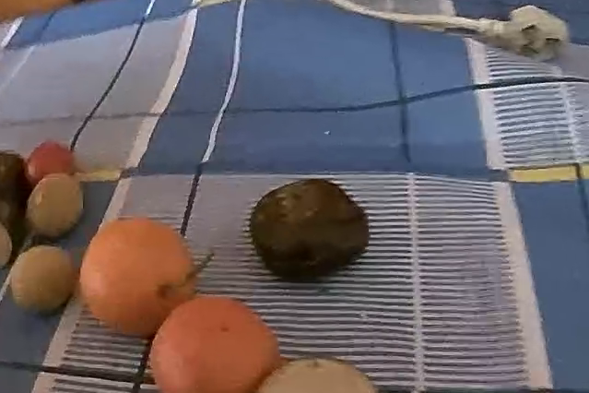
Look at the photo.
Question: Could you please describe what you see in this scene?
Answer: Several round items that look like fruit or vegetables are spread over a plaid cloth in blue, white and yellow. They include orange-red, tan and dark brown ones, mostly gathered toward the left and bottom of the view. A pale cable with a plug lies near the top right.

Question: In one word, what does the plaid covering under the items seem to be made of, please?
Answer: Fabric

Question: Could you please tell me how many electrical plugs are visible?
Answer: There is one plug visible.

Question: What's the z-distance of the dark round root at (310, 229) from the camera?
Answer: 7.8 inches.

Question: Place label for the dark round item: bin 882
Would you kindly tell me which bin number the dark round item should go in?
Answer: Bin 882

